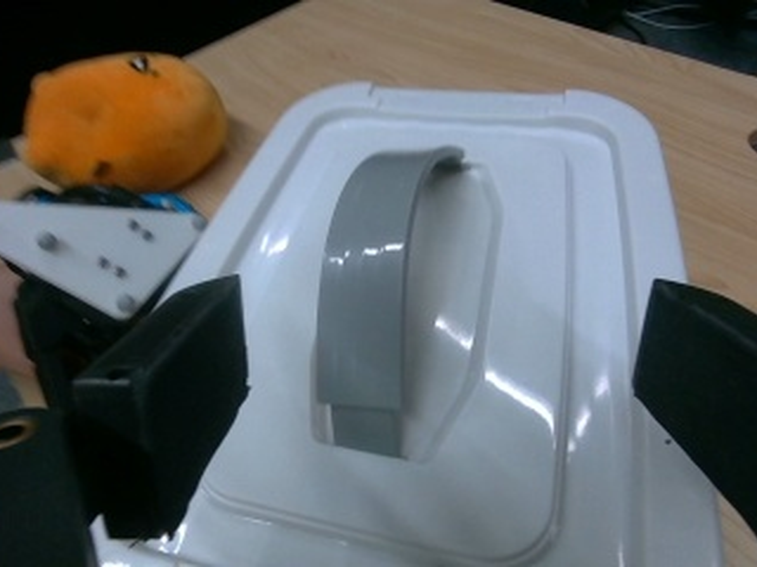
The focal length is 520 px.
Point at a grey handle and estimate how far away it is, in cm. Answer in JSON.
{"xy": [386, 294], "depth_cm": 13.4}
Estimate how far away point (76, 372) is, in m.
0.236
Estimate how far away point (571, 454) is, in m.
0.139
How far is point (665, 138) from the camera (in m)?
0.416
